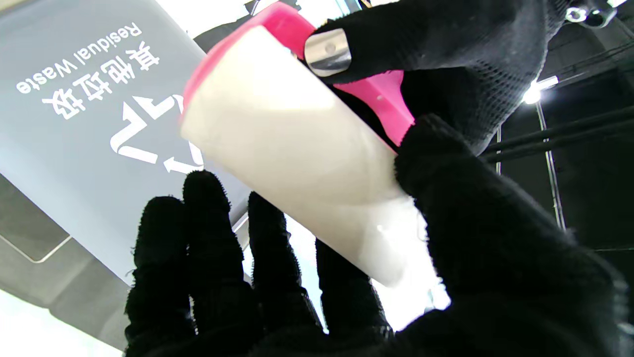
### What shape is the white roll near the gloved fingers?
A cylinder

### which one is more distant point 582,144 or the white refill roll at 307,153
Point 582,144.

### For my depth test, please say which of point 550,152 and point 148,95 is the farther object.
Point 550,152.

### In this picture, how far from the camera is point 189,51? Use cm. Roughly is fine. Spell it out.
Twenty-seven centimetres.

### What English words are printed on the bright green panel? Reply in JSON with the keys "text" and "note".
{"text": "Residual Waste", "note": "The panel is grey, not bright green."}

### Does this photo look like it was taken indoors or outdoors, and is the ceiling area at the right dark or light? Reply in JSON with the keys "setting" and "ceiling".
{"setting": "indoors", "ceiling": "dark"}

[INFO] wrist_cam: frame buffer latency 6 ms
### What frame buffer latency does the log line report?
6 ms

